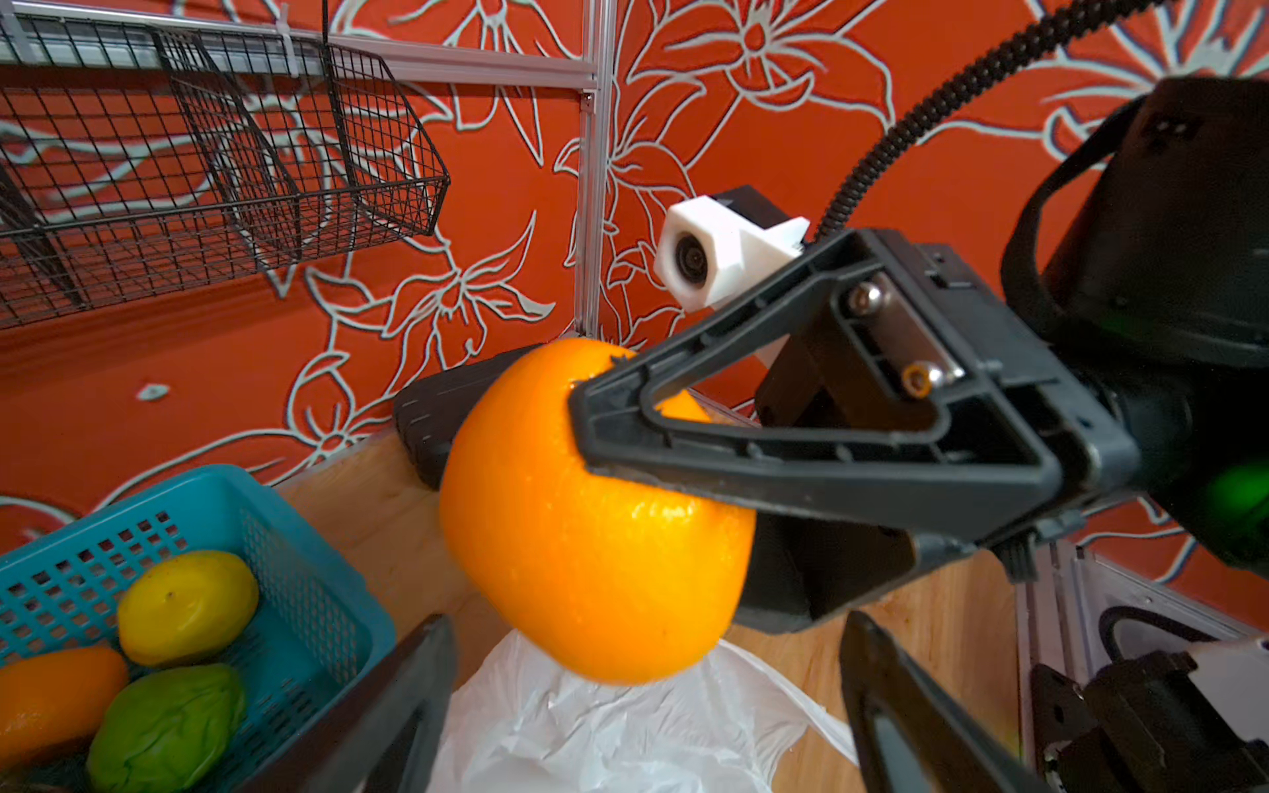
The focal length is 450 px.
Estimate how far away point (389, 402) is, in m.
0.604
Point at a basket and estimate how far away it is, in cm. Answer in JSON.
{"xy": [319, 634], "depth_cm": 34.4}
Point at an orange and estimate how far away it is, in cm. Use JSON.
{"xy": [605, 563], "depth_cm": 8.7}
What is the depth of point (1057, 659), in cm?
43.8
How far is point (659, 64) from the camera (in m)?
0.625
